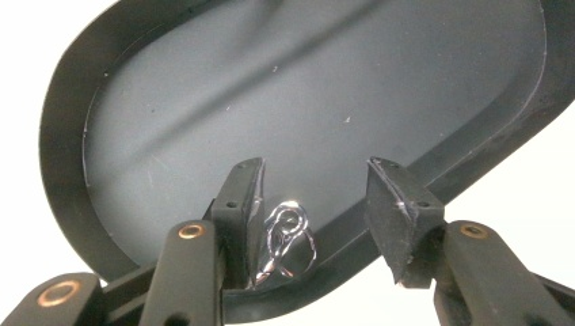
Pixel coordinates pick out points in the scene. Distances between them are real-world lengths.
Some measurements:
Question: For the log: distance between pixel [341, 234] and pixel [490, 211]?
Answer: 9.3cm

Question: Tell me if pixel [490, 211] is nearer to the camera than 10cm.
Answer: no

Question: What's the distance from my viewpoint to pixel [402, 127]?
Answer: 16.8cm

Question: Give the depth of pixel [115, 25] relative to the camera.
Answer: 13.1cm

Question: Camera distance of pixel [536, 200]?
Answer: 17.8cm

Question: What depth would a depth sensor at the camera report for pixel [341, 234]?
Answer: 15.7cm

